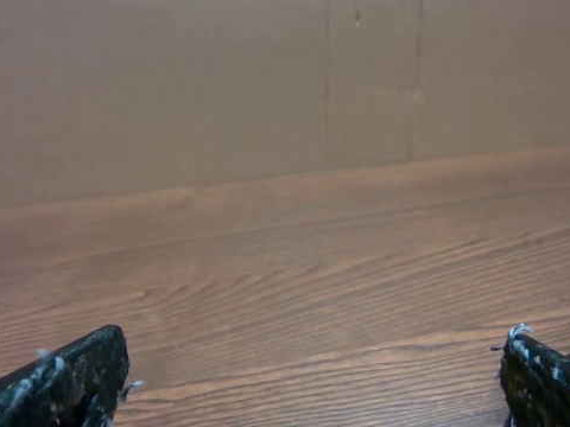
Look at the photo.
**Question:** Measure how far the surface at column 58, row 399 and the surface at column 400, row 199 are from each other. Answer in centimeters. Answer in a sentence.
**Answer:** In the real scene, the surface at column 58, row 399 and the surface at column 400, row 199 are separated by 49.9 centimeters, point to point.

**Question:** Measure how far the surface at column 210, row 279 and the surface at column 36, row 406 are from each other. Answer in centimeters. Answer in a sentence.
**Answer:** In the real scene, the surface at column 210, row 279 and the surface at column 36, row 406 are separated by 33.9 centimeters, point to point.

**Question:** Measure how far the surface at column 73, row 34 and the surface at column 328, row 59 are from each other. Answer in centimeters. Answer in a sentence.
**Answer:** In the real scene, the surface at column 73, row 34 and the surface at column 328, row 59 are separated by 33.8 centimeters, point to point.

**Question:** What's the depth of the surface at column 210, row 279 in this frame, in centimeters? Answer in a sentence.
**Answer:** The camera sees the surface at column 210, row 279 at a depth of 40.6 centimeters.

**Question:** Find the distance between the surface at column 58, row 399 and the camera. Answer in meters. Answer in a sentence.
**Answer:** Looking through the camera, the surface at column 58, row 399 is about 0.075 meters away.

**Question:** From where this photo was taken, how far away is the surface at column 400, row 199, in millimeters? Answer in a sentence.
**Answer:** In this image, the depth of the surface at column 400, row 199 is roughly 527 millimeters.

